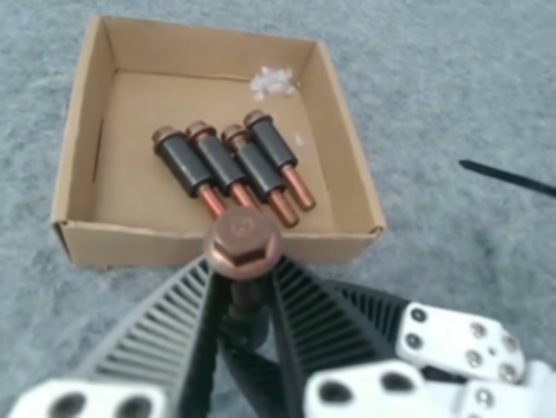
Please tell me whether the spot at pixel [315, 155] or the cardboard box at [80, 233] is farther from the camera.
The spot at pixel [315, 155].

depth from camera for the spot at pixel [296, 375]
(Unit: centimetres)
7.9 cm.

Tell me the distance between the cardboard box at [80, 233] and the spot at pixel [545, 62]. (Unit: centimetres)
48.9 cm.

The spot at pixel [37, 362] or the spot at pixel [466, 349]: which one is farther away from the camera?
The spot at pixel [37, 362].

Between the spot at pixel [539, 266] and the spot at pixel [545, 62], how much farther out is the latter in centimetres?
16.5 cm.

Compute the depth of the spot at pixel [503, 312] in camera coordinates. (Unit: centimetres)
23.7 cm.

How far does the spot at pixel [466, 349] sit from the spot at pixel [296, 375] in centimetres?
7.4 cm.

